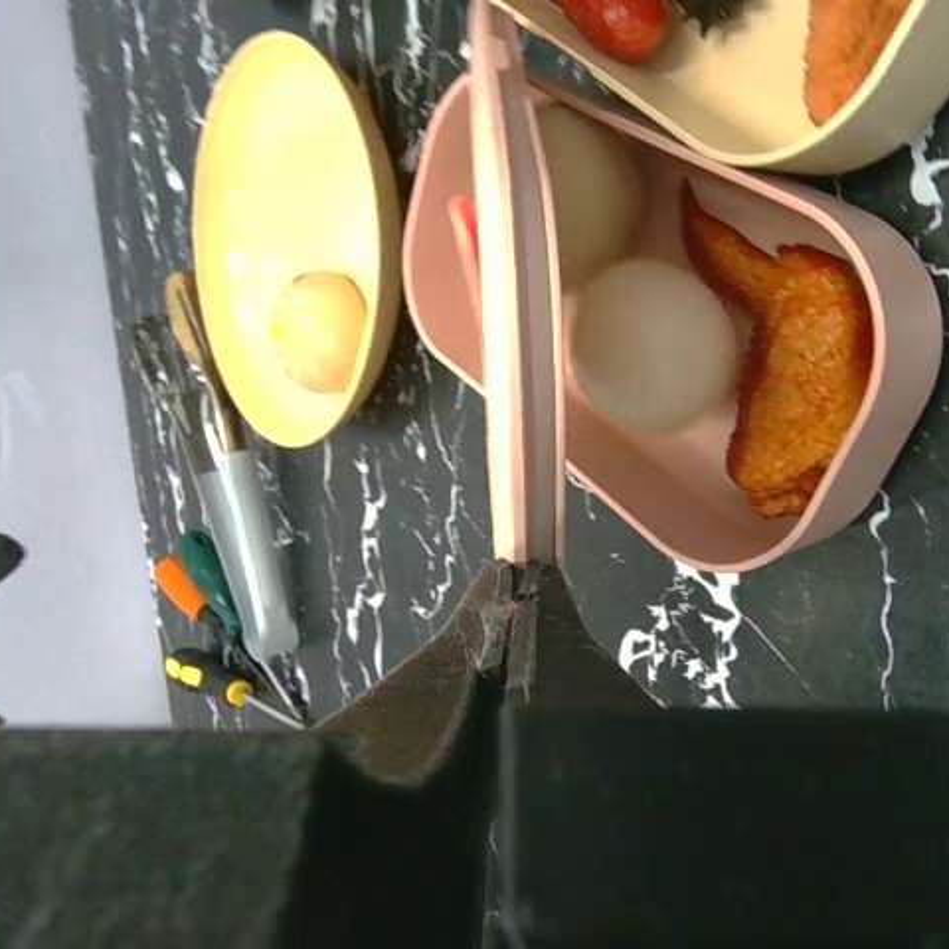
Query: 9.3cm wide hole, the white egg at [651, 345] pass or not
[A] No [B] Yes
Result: B
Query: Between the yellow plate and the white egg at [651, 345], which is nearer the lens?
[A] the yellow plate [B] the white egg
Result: B
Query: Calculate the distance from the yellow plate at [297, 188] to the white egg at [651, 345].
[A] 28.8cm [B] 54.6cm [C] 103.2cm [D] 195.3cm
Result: A
